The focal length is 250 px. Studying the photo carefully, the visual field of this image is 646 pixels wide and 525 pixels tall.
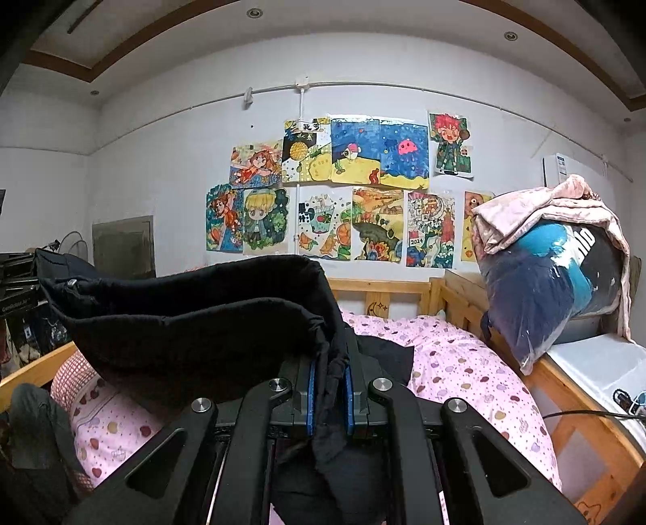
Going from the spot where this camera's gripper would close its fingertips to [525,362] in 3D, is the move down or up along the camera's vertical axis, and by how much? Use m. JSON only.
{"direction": "down", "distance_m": 0.160}

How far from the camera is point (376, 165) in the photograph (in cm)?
114.6

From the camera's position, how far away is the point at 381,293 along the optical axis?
1199mm

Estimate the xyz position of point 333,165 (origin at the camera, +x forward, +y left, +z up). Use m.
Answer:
(1.170, -0.040, 0.530)

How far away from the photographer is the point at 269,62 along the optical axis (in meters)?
1.08

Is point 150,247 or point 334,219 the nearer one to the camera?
point 334,219

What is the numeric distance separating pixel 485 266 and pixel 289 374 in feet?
2.13

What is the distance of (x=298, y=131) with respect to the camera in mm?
1154

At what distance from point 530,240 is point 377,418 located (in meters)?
0.58

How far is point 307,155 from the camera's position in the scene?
117.3cm

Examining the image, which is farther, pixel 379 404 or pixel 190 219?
pixel 190 219

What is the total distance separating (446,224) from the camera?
115.6cm

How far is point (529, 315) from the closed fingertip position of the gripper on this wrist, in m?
0.50

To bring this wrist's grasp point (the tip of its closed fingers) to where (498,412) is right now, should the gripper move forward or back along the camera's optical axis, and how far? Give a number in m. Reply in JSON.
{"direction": "forward", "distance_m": 0.135}

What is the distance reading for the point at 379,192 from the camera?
1.17 meters

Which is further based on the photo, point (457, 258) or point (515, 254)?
point (457, 258)

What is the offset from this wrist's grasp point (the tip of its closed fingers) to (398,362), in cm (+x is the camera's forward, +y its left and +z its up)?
(31.7, -14.1, -14.2)

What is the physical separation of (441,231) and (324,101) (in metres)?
0.93

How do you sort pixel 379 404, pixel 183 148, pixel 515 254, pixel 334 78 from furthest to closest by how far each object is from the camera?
pixel 183 148
pixel 334 78
pixel 515 254
pixel 379 404

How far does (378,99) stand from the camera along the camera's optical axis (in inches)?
42.21

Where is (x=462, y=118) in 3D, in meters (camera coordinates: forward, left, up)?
(1.027, -0.755, 0.846)

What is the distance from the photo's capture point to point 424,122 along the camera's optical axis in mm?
1067

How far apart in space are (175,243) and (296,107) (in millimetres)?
1093

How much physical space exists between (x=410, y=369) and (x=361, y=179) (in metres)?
0.99

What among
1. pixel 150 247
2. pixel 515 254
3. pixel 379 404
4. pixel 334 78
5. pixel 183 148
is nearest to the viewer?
pixel 379 404

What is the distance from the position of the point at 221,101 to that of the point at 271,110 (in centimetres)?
36.0

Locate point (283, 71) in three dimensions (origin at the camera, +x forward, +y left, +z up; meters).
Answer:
(1.085, 0.247, 1.169)
